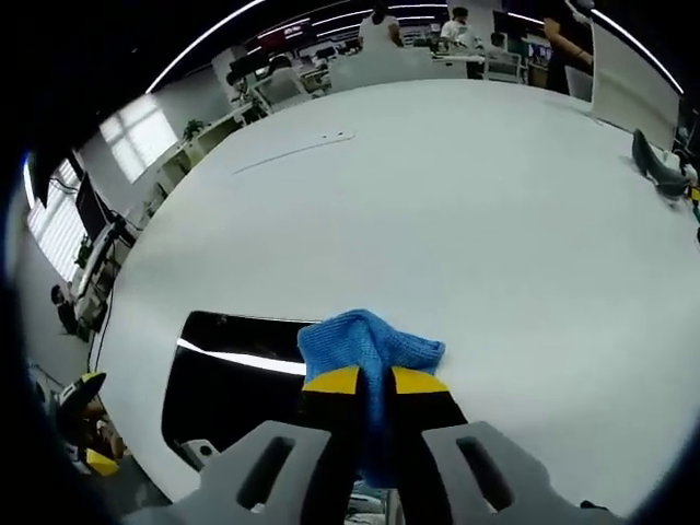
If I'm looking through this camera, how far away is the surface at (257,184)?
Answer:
35.2 centimeters
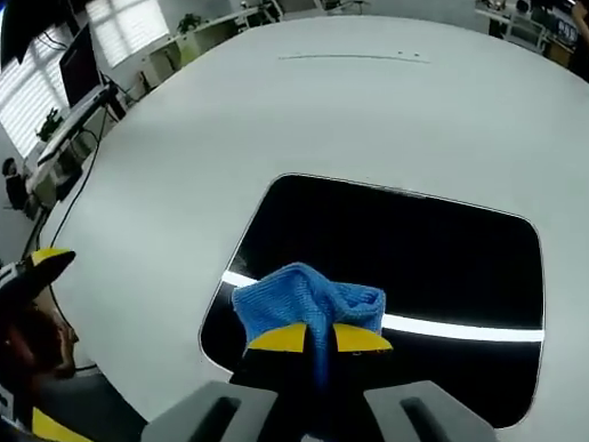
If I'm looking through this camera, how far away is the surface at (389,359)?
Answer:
7.4 centimeters
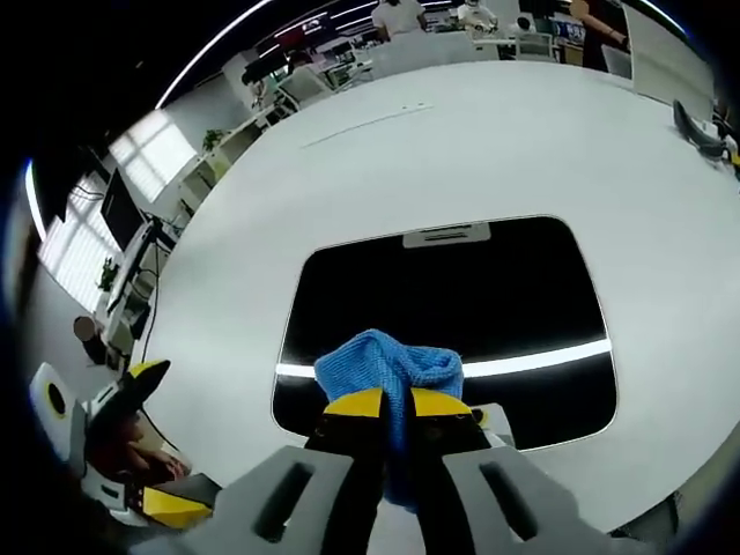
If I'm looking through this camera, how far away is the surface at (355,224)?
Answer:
24.0 centimeters
